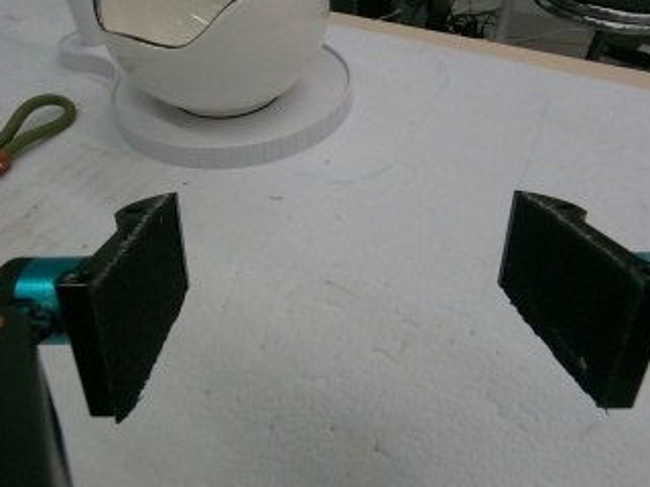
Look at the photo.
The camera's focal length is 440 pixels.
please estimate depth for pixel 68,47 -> I'd say 34.6 cm.
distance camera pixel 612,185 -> Roughly 25.0 cm from the viewpoint.
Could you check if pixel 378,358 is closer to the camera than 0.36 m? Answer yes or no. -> Yes.
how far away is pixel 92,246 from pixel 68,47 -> roughly 22.4 cm
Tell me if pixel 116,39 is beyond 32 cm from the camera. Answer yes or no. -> No.
